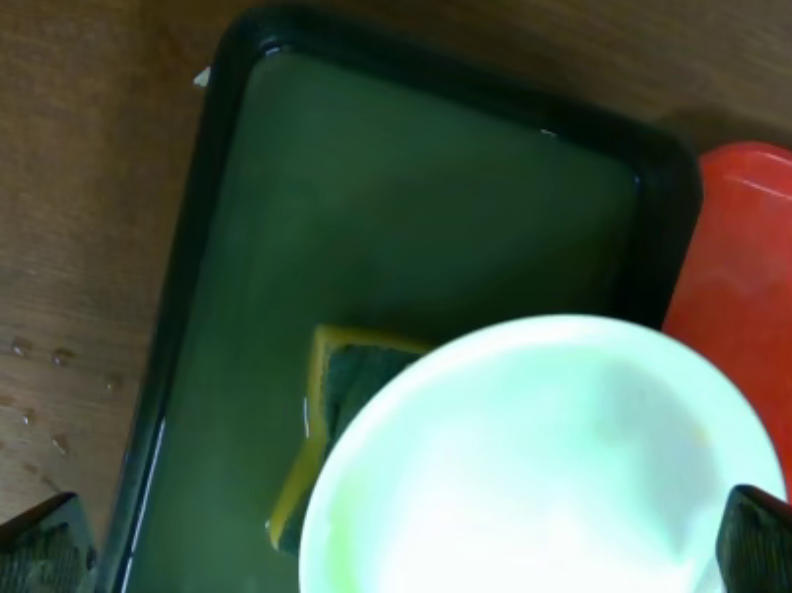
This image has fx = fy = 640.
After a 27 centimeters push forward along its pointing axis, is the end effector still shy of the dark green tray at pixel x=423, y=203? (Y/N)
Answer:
N
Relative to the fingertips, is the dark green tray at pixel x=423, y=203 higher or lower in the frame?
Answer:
higher
